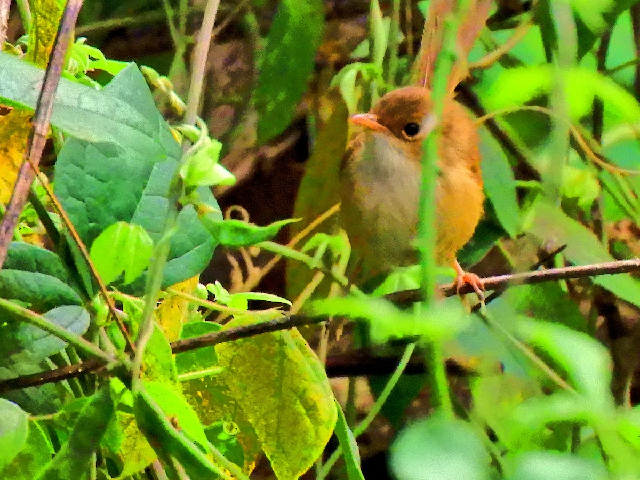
Prompt: Teleop here, how wide is the small brown bird at [400, 183] so I can set the jaws in mm? Digits only.
Response: 55

Prompt: Next, the distance between the small brown bird at [400, 183] and the sunlit leaf at [499, 182]. Report lengths in mm. Digits only.
Response: 59

Prompt: Range to the small brown bird at [400, 183] in mm? Digits only.
Response: 448

